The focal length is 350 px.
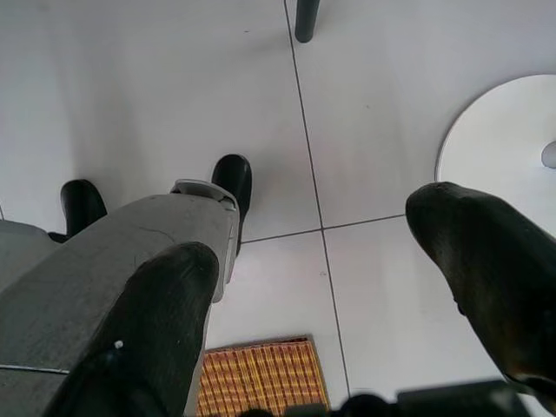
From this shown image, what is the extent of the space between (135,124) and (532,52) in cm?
65.3

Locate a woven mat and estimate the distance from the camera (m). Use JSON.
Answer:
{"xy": [261, 378], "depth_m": 0.642}

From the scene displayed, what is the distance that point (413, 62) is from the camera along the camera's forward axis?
22.49 inches

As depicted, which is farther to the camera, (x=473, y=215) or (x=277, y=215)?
(x=277, y=215)

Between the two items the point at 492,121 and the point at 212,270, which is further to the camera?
the point at 492,121

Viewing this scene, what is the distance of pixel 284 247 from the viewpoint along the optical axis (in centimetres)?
61.5

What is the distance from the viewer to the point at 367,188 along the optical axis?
1.972ft

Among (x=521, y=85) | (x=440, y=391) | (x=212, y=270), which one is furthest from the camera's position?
(x=521, y=85)

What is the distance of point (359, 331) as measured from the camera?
63.2 centimetres

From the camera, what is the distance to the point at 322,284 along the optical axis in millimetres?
625

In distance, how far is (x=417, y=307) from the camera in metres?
0.630

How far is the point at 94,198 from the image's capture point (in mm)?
584

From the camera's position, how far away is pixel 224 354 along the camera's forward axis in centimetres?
64.0

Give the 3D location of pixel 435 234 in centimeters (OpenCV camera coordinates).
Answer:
(4.0, 0.8, 8.9)

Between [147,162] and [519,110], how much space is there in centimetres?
61.5

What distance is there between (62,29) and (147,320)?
2.206 feet

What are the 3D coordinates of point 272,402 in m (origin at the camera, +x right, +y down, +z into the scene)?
(-0.013, 0.367, 0.645)

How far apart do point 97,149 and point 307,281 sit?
0.424 meters
